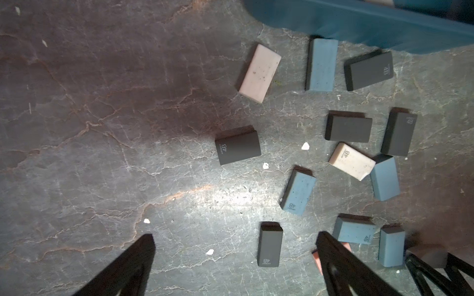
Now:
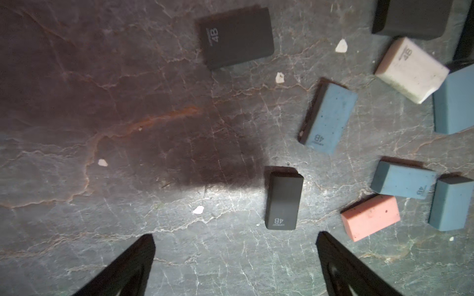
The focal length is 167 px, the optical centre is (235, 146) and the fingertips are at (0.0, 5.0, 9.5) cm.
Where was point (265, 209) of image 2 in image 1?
[257, 251]
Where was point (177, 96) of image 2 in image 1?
[199, 178]
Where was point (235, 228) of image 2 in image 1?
[235, 264]
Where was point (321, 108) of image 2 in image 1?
[292, 186]
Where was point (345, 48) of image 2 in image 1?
[308, 147]
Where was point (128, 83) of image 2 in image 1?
[168, 172]
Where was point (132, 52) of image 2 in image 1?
[172, 154]
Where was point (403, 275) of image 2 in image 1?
out of view
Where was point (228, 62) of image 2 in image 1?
[232, 161]
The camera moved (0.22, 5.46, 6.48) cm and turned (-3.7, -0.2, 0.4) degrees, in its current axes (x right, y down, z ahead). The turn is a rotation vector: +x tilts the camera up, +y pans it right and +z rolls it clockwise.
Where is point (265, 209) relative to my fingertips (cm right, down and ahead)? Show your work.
In image 1: (257, 251)
Lens distortion: small, but non-square pixels can throw off triangulation
Estimated depth ≈ 14.4 cm
Right of the camera ≈ 2.6 cm
Down from the camera ≈ 5.0 cm
From the fingertips = (right, down, depth) − fingertips = (2.6, 5.0, 14.4) − (0.0, 5.0, 9.5) = (2.6, 0.0, 4.9) cm
Between the fingers? no
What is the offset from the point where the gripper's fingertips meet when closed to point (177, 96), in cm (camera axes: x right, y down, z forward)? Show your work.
In image 1: (199, 178)
Lens distortion: small
Without the rotation = (199, 178) rotated by (3.7, 0.2, -0.4) degrees = (200, 167)
Parallax in y = 167 − 96 = 71 px
Pixels from centre = 167 − 146 = 21 px
Depth = (focal length × move down − pixels from centre × move ahead) / parallax = (167 × 5.46 − 21 × 6.48) / 71 = (911.82 − 136.08) / 71 = 775.74 / 71 = 10.9 cm
Right of the camera ≈ -3.8 cm
Down from the camera ≈ -3.1 cm
From the fingertips = (right, down, depth) − fingertips = (-3.8, -3.1, 10.9) − (0.0, 5.0, 9.5) = (-3.8, -8.1, 1.4) cm
Between the fingers? no
